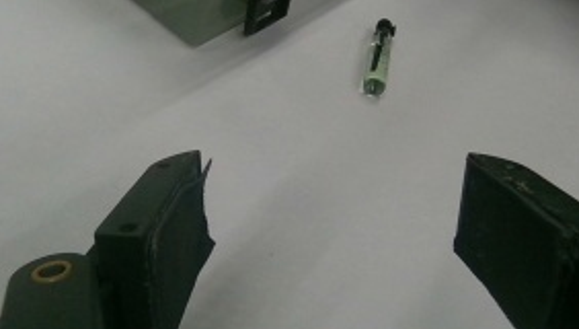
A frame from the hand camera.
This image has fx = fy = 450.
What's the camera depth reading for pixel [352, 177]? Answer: 17.7 cm
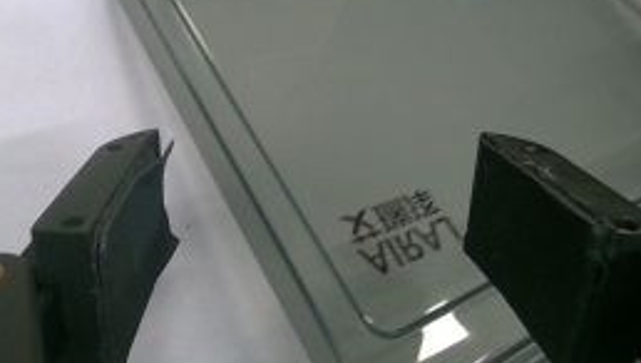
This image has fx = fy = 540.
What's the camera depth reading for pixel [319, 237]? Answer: 11.8 cm
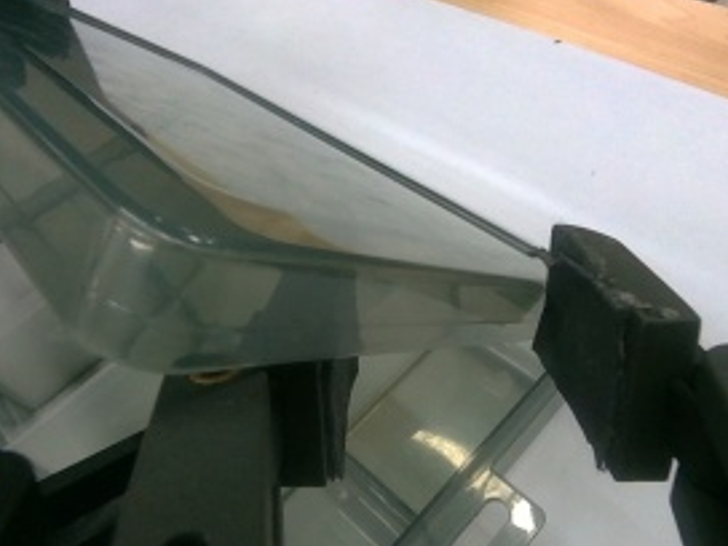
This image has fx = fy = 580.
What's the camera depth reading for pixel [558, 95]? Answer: 26.7 cm
